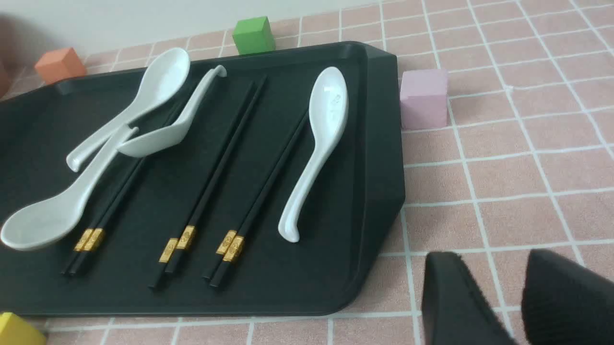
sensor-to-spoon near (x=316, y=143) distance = 36.3 centimetres.
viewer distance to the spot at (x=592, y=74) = 38.0 centimetres.
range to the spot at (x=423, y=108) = 36.1 centimetres.
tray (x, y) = (x=374, y=191)
